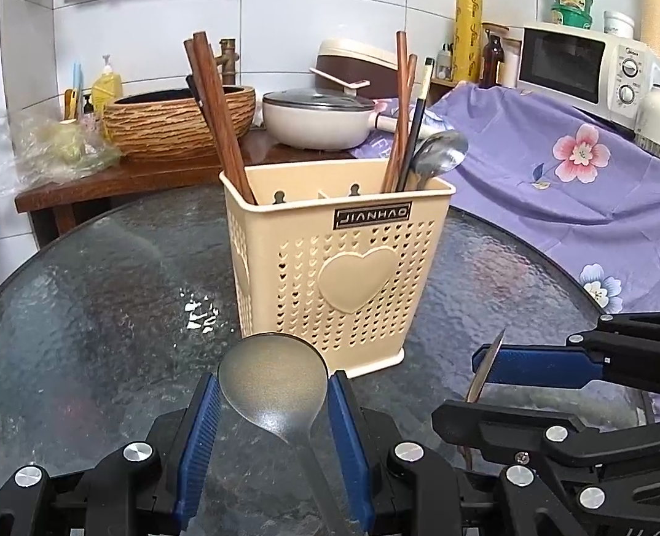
> Estimate how far from the lens the spot at 582,390 is. Use m.
0.300
> 0.63 m: is the spot at 368,13 farther than that from the camera? Write 1 for yes and 0 for no.
1
> What's the range from the camera to the spot at 480,121? Use m.
1.022
> Give me the depth of the spot at 303,15. Use m.
1.045
> Give me the direct distance from the spot at 480,121 to the spot at 368,13. Use m.
0.553
